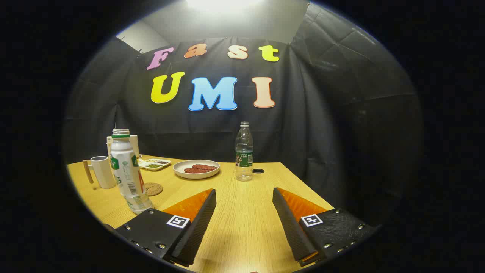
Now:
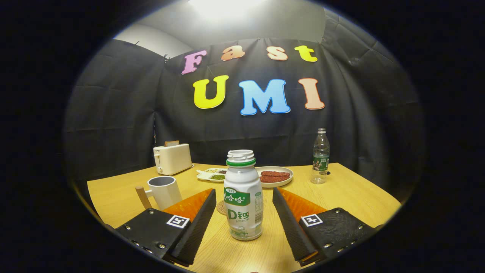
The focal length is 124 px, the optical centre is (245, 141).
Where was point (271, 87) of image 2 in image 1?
[221, 84]
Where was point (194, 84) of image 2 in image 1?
[154, 79]
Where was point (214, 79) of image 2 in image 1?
[172, 75]
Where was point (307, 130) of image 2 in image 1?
[252, 127]
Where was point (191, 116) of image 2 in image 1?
[146, 110]
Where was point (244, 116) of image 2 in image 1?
[192, 111]
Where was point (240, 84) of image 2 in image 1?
[193, 81]
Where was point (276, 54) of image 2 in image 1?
[236, 53]
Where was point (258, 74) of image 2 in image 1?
[213, 71]
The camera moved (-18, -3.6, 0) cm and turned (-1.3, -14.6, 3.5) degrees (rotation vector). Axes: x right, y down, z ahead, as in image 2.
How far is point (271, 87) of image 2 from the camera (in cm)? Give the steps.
Match in image 1: (221, 84)
Lens distortion: too large to triangulate
Depth ≈ 79.6 cm
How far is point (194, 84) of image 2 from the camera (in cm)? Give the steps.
Match in image 1: (154, 79)
Lens distortion: too large to triangulate
Depth ≈ 95.2 cm
